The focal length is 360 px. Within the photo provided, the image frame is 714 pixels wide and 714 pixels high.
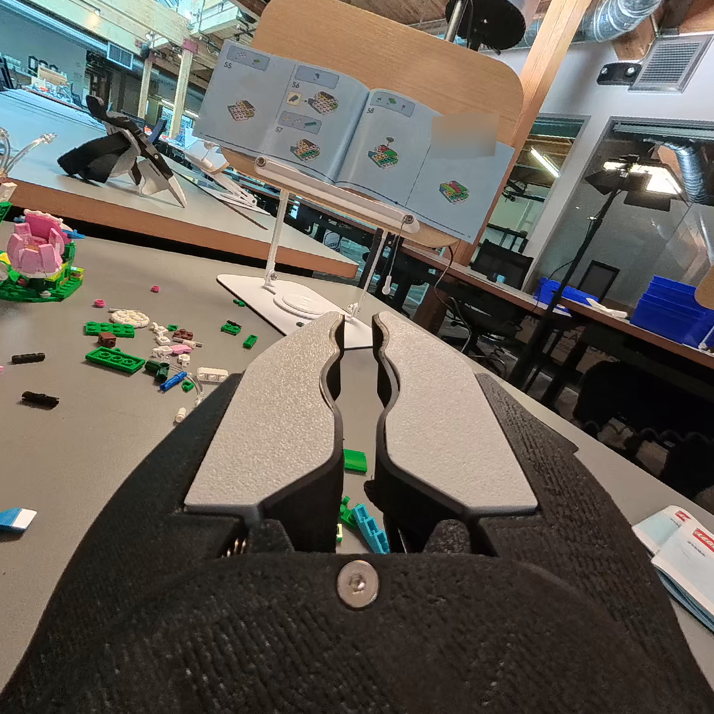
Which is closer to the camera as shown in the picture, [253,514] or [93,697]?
[93,697]

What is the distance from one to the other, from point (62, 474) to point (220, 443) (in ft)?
0.49

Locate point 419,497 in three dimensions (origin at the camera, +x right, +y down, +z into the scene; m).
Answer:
(0.012, 0.026, 0.069)

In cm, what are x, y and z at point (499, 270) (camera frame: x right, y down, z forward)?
(121.8, -74.2, 298.3)

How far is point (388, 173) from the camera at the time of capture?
0.41 meters

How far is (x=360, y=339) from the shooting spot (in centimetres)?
47.4

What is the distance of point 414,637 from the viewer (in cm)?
4.6

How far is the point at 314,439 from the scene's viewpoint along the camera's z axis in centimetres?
7.6

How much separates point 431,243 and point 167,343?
31.2 centimetres

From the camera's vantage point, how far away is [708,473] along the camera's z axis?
128.6cm

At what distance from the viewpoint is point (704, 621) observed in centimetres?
23.2

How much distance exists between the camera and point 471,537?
0.06m

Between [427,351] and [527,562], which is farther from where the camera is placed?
[427,351]

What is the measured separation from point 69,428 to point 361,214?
35.3 cm

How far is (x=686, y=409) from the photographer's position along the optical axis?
1.24 metres

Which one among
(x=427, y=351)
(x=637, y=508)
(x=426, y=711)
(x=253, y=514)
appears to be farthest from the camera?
(x=637, y=508)

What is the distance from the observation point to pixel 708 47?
2621mm

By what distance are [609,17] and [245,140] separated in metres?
3.40

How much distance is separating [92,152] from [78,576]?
2.223 ft

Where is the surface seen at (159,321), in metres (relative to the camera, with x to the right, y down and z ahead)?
(-0.185, -0.034, 0.334)

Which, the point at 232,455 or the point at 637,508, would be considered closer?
the point at 232,455

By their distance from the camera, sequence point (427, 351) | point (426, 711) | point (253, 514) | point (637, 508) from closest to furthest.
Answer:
1. point (426, 711)
2. point (253, 514)
3. point (427, 351)
4. point (637, 508)

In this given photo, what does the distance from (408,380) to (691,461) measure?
170.9 centimetres
